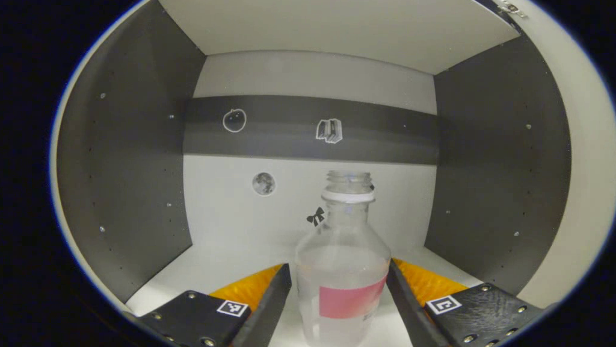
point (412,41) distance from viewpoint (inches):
8.6
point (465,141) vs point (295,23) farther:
point (465,141)
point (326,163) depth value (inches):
12.5
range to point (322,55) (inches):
11.9
